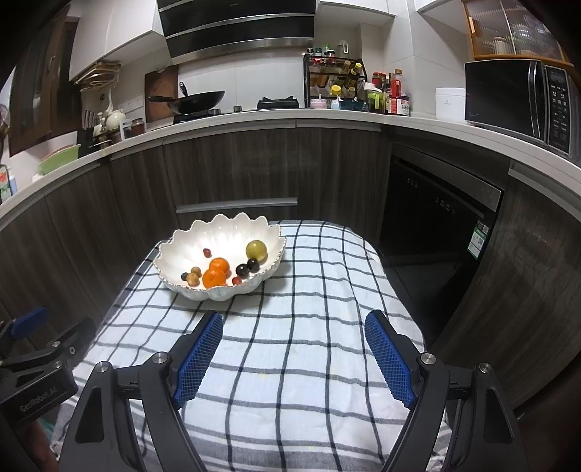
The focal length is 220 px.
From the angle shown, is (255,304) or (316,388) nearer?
(316,388)

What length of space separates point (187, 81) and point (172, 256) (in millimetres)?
1304

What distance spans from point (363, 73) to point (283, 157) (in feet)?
2.395

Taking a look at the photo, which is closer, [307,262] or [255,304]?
[255,304]

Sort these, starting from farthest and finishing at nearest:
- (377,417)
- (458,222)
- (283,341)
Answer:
(458,222), (283,341), (377,417)

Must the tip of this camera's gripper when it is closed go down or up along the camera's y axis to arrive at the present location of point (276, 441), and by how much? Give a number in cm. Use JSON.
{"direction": "down", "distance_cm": 18.6}

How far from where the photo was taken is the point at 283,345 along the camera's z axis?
31.9 cm

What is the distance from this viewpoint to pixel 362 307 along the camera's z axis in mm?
365

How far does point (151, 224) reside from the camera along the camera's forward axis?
3.261 ft

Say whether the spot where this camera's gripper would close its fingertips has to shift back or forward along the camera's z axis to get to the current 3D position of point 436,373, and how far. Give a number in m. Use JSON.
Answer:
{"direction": "back", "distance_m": 0.071}

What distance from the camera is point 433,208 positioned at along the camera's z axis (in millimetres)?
568

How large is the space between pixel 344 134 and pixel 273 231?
57.8 cm

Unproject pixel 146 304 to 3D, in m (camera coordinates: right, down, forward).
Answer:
(-0.302, 0.109, 0.379)

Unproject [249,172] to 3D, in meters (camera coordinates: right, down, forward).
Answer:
(-0.185, -0.329, 0.886)

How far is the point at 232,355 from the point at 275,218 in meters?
0.771

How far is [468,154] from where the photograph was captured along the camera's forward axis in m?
0.370

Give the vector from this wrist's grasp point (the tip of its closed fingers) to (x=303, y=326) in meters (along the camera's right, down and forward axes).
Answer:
(0.015, 0.085, 0.219)

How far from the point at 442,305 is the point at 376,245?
57.0 centimetres

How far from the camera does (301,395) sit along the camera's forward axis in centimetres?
24.6

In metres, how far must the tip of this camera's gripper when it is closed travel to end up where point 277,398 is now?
0.192

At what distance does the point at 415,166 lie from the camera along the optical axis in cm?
63.7

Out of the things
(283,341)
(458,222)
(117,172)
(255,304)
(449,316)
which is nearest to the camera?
(283,341)

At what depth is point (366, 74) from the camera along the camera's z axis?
0.902m

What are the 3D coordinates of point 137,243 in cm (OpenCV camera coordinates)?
(-88.8, -4.6, 104.9)

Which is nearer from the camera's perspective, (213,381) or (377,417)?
(377,417)

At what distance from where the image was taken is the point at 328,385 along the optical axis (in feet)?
0.842

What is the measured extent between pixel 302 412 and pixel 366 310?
201mm
